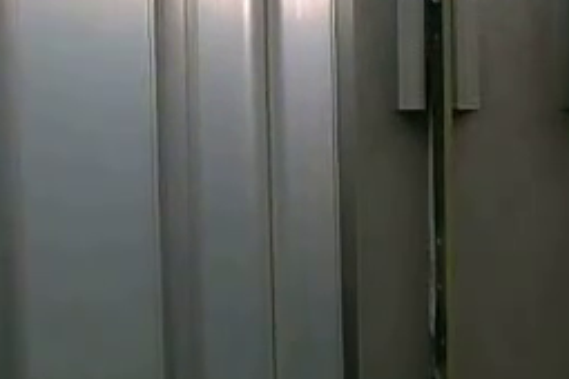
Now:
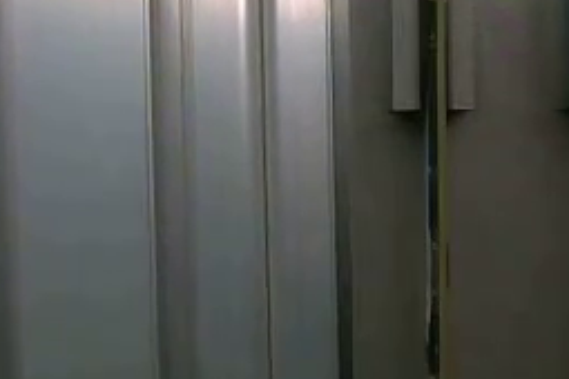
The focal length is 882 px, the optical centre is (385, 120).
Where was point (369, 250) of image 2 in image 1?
[374, 250]
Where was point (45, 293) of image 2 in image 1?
[50, 293]
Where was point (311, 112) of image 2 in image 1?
[316, 112]
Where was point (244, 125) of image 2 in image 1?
[249, 126]
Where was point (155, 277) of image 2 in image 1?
[160, 277]
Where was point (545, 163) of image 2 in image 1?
[550, 164]
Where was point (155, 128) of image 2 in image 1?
[160, 128]
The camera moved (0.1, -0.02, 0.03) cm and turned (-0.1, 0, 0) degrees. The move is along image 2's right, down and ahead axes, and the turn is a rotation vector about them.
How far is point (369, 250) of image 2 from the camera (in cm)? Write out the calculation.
Same point in image 1: (374, 250)
Lens distortion: small
Corrected for the turn = (374, 250) rotated by (0.1, 0, 0) degrees = (374, 248)
Parallax in x = 374 - 369 = 5 px, too small to triangulate
Depth ~ 18.7 cm
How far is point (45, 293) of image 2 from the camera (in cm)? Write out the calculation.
Same point in image 1: (50, 293)
Lens distortion: small
Corrected for the turn = (50, 293) rotated by (0.1, 0, 0) degrees = (50, 291)
Parallax in x = 50 - 45 = 5 px, too small to triangulate
Depth ~ 19.4 cm
